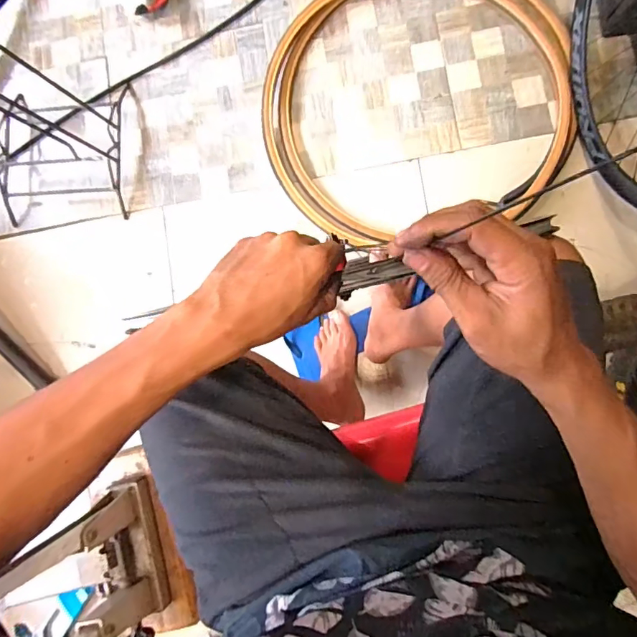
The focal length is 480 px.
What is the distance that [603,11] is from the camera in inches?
37.00

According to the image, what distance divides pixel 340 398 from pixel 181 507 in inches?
16.10

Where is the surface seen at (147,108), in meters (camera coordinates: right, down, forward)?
(-0.406, -0.502, 1.124)

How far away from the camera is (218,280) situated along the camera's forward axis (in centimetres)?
35.1

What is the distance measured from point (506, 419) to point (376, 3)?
1002 mm

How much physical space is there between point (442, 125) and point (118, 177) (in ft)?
2.437

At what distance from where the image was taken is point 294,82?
1059mm

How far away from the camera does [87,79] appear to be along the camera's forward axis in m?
1.134

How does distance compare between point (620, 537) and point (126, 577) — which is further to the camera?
point (126, 577)

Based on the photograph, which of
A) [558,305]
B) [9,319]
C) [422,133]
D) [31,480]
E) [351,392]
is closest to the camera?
[558,305]

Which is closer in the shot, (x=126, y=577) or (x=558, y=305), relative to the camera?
(x=558, y=305)

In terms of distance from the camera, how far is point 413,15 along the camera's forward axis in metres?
1.033

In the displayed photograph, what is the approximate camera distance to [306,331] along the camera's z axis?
104.5 centimetres

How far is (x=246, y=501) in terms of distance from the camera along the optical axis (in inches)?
20.31

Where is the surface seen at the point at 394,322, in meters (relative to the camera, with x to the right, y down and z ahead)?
(0.141, 0.006, 0.874)

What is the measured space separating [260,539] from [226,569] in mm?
50

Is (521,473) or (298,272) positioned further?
(521,473)

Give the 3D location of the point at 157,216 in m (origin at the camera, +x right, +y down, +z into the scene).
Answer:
(-0.373, -0.239, 1.115)

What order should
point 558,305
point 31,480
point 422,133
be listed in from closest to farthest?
point 558,305 < point 31,480 < point 422,133

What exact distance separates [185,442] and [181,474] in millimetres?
33

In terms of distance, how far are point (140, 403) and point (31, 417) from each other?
0.204ft

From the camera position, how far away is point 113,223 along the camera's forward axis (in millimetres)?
1132

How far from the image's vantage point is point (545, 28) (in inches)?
38.40
